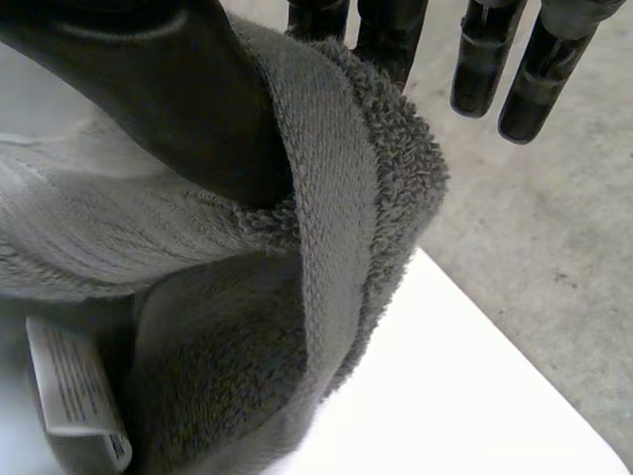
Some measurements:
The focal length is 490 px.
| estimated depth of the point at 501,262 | 0.639 m |
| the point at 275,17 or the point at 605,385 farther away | The point at 275,17 |
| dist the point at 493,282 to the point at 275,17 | 0.499 m |
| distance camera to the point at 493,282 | 0.647 m |
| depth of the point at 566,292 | 0.607 m |
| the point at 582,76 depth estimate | 0.564 m |
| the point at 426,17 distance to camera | 0.635 m |
